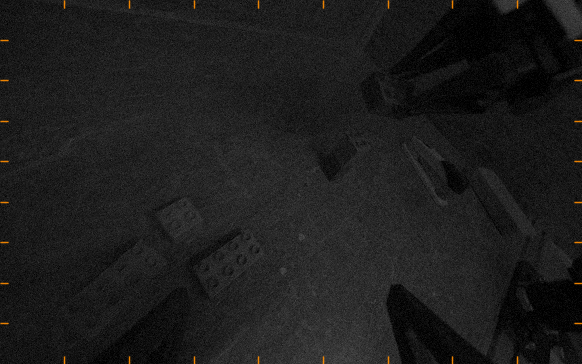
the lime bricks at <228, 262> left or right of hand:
Left
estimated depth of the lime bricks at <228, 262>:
202 mm
